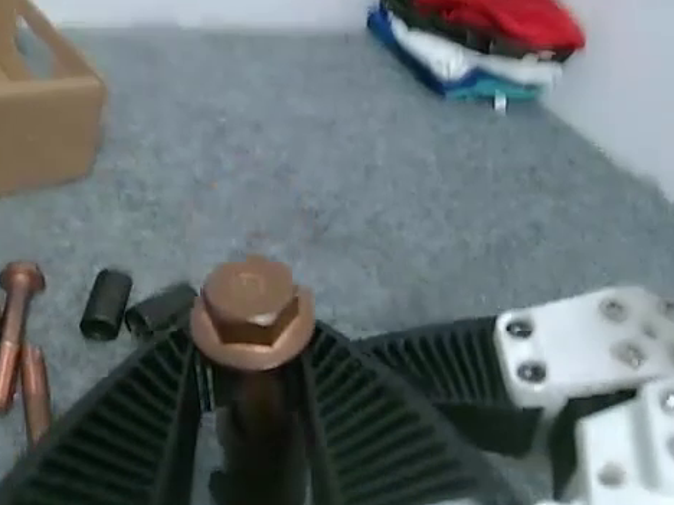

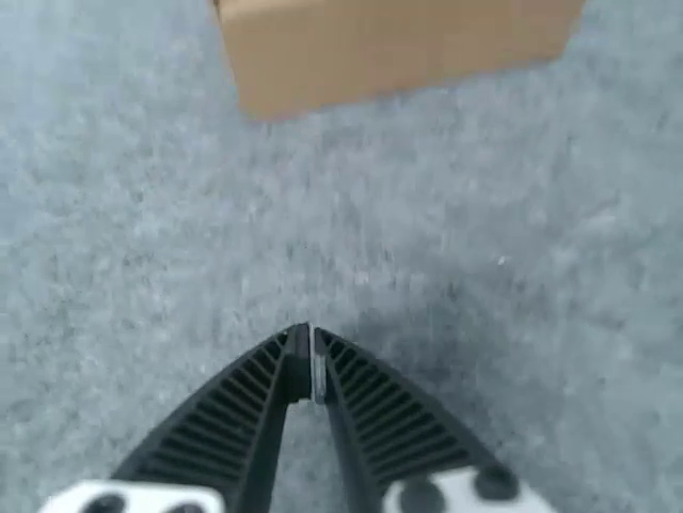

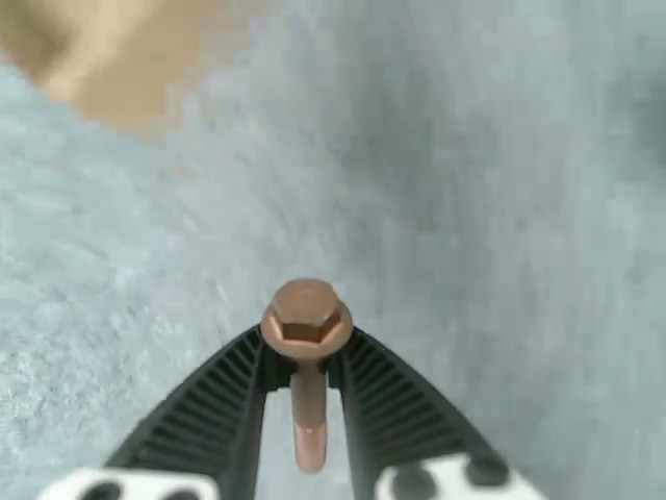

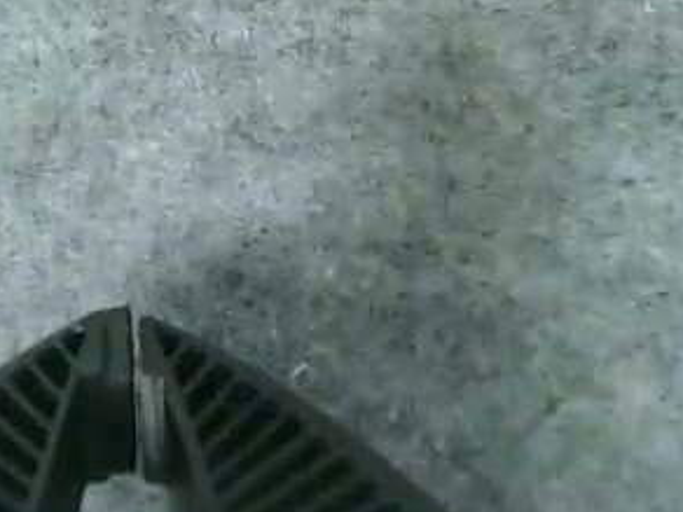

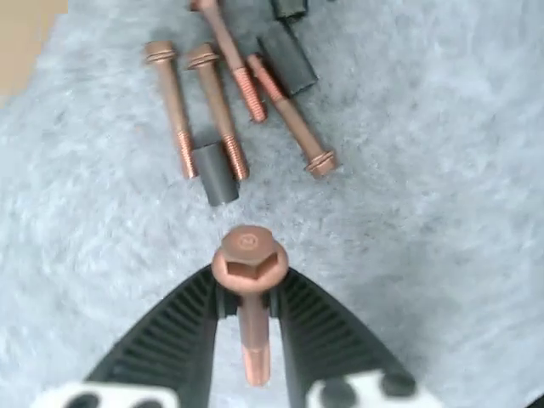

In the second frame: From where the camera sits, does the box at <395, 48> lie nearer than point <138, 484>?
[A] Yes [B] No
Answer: B
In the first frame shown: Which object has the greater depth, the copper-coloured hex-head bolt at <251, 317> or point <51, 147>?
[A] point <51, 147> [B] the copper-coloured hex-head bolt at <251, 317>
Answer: A
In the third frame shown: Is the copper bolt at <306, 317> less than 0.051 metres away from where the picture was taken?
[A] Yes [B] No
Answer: B
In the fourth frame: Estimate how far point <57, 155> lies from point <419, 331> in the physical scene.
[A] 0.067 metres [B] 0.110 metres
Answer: A
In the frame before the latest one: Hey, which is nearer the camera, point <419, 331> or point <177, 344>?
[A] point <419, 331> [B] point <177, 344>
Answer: B
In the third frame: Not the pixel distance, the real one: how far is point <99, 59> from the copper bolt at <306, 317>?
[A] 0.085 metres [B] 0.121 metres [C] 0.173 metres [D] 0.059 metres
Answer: C
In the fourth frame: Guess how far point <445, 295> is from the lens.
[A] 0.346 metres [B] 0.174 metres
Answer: B
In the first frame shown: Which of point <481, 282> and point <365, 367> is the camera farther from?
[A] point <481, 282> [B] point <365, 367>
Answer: A
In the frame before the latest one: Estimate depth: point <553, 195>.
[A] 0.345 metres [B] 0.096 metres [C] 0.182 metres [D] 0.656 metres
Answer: C
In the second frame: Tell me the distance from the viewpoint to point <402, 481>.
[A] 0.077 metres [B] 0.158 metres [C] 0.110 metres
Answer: A
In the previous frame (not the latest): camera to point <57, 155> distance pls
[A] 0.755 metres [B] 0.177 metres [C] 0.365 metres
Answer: B
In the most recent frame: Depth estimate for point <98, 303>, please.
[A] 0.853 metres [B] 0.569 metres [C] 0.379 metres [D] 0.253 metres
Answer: D
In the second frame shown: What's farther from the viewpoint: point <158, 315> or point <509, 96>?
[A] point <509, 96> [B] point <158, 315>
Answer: A
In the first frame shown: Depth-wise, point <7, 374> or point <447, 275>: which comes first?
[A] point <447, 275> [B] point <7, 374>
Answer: B
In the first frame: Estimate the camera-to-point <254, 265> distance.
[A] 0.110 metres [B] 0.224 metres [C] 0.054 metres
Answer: A
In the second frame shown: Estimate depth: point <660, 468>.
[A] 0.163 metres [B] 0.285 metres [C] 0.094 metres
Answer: A
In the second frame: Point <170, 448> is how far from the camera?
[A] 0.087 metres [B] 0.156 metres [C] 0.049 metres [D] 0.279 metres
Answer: A
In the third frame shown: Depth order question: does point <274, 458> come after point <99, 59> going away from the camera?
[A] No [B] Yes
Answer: B
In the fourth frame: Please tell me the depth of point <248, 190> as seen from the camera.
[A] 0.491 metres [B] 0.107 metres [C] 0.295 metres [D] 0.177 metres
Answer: D
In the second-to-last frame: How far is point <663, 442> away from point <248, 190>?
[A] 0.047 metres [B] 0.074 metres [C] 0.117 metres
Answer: B
